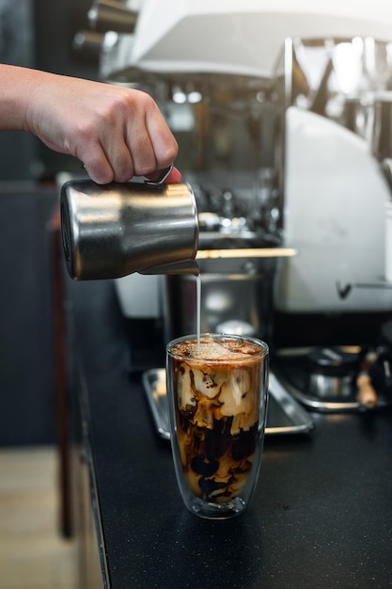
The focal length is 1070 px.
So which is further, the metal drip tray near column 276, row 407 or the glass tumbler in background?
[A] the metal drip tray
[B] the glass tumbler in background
A
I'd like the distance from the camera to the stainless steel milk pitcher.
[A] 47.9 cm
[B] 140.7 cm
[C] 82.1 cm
C
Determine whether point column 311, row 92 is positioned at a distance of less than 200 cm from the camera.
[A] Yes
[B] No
A
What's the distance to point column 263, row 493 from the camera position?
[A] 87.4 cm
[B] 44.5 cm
A
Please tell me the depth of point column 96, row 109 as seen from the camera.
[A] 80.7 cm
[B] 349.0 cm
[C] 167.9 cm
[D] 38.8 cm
A
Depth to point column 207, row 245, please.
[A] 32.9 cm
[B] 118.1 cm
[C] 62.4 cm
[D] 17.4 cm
B
